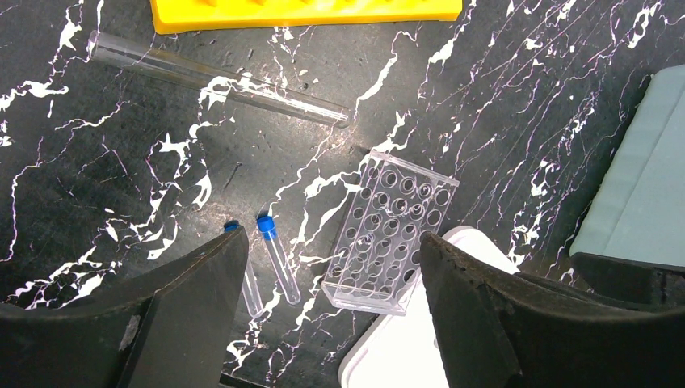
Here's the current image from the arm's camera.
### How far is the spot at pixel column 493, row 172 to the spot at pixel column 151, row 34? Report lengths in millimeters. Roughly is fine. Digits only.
321

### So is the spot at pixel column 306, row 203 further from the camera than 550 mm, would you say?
no

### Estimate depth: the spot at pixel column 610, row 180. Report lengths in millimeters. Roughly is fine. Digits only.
399

